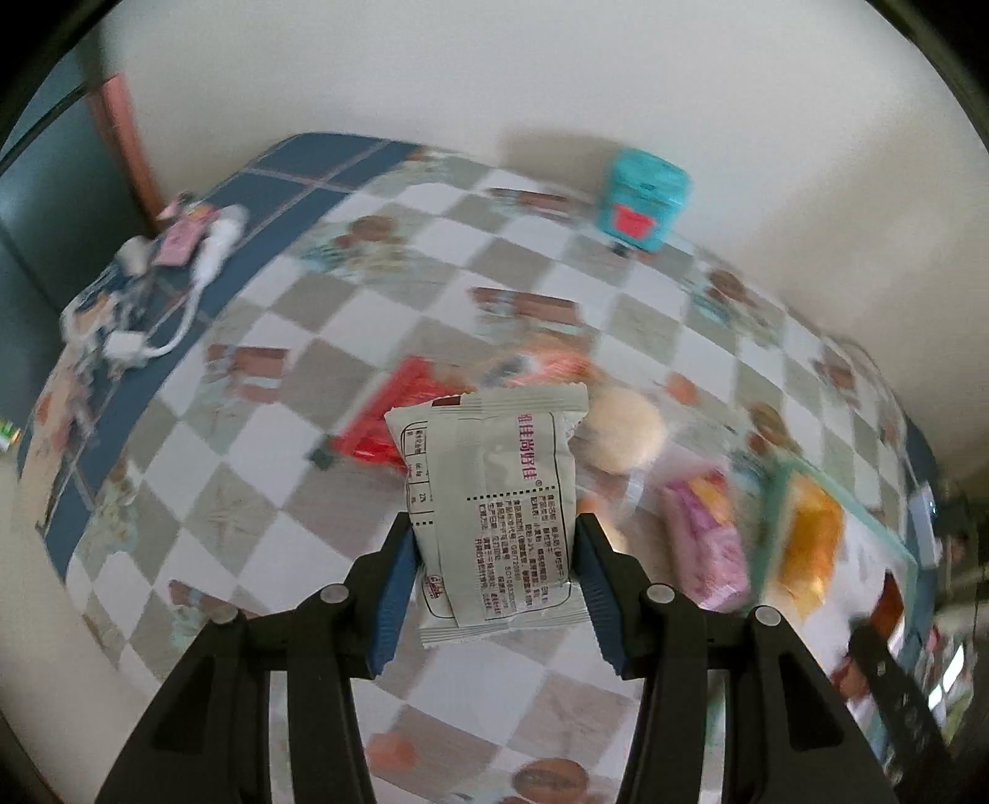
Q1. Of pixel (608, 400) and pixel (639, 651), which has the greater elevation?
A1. pixel (639, 651)

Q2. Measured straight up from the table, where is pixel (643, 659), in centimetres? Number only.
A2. 16.6

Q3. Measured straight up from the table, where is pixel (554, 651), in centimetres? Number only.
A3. 0.0

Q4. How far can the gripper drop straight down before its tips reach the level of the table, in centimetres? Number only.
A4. 10.4

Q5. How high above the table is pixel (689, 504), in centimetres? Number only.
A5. 3.3

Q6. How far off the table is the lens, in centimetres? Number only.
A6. 23.6

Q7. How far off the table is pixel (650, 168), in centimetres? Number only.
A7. 8.9

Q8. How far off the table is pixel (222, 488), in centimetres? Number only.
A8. 0.0

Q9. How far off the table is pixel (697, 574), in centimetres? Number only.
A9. 3.2

